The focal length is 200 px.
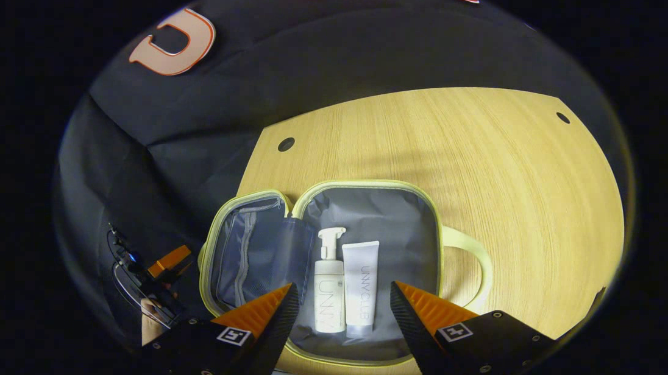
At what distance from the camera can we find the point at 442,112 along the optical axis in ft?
1.297

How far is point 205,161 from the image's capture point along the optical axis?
587 millimetres

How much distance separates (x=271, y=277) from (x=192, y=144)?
585mm

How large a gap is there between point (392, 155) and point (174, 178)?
27.72 inches

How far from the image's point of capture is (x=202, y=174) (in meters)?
0.606

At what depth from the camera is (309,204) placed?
0.325 metres

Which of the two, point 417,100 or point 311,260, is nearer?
point 311,260

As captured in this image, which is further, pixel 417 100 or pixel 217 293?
pixel 417 100

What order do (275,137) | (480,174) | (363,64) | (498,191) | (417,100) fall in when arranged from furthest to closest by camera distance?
(275,137)
(417,100)
(363,64)
(480,174)
(498,191)

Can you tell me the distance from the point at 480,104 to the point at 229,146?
0.788 meters

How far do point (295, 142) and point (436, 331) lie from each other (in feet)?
1.759

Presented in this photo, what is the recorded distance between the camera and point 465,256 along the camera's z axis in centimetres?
22.9

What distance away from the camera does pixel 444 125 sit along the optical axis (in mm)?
377

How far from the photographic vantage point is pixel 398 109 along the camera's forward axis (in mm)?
447

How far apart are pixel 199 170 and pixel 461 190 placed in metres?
0.779

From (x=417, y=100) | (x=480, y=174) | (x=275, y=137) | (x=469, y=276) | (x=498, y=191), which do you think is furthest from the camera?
(x=275, y=137)

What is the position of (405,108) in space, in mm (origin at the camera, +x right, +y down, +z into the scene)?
(178, -232, 441)

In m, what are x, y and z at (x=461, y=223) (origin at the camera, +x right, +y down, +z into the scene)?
(0.211, 0.063, 0.271)

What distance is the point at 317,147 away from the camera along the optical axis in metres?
0.479

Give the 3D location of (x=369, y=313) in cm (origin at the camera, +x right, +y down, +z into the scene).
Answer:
(4.9, 19.4, 21.3)

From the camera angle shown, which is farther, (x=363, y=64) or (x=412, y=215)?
(x=363, y=64)

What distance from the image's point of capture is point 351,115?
493 millimetres

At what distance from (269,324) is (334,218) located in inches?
10.36
